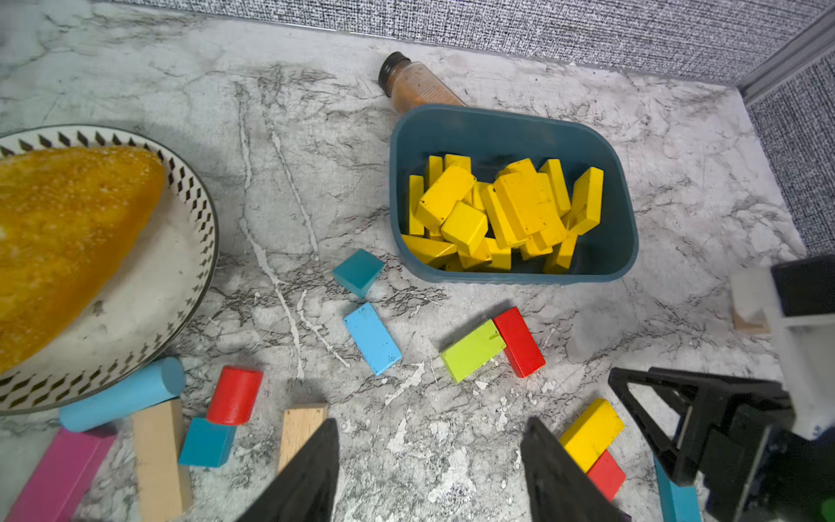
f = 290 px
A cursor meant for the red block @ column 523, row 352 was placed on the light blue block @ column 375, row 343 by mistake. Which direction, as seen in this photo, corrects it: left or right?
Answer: right
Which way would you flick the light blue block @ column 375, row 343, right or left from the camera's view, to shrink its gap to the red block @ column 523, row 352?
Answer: right
